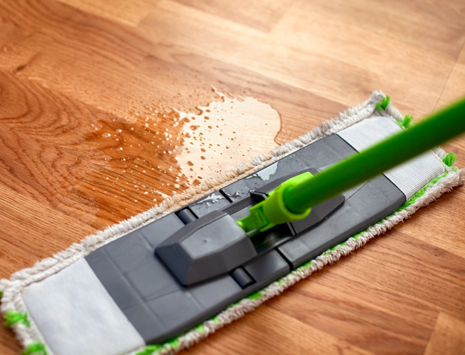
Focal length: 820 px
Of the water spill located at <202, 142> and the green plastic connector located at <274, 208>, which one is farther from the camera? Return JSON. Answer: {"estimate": "water spill"}
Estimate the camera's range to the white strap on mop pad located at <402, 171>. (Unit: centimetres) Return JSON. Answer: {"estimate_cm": 80.3}
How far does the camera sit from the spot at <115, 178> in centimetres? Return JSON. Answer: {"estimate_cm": 79.1}
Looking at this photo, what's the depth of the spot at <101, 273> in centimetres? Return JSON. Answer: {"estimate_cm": 70.8}
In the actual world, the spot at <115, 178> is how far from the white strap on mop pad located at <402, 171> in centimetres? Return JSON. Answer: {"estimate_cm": 27.8}
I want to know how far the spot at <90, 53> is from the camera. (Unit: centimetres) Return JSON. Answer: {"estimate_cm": 89.7}
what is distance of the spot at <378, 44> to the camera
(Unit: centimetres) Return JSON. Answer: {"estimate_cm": 95.9}
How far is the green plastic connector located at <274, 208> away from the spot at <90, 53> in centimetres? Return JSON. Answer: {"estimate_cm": 31.4}
